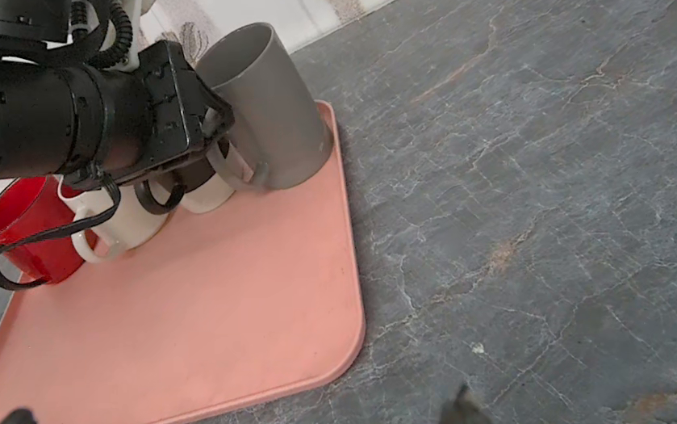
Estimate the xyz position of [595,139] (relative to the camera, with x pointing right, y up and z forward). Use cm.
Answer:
(15.8, 4.7, 38.3)

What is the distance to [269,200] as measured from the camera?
0.474 m

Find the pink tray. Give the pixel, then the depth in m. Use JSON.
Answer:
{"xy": [177, 325], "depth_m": 0.431}

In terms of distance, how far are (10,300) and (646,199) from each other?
21.87 inches

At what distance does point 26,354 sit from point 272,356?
0.274 m

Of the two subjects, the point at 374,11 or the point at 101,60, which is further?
the point at 374,11

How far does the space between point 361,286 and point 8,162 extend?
236 millimetres

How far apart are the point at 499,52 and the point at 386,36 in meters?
0.130

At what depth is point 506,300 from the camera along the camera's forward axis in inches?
13.45

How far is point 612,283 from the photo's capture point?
325mm

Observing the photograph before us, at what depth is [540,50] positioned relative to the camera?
1.484ft

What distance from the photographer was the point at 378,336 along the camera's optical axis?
359 millimetres

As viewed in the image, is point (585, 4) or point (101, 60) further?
point (585, 4)

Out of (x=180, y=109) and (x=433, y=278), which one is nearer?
(x=180, y=109)

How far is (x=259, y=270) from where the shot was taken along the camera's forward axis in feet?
1.408

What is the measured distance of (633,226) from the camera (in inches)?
13.34

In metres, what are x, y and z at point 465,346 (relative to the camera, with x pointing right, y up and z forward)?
(0.066, -0.066, 0.335)

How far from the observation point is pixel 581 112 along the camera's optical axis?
400mm
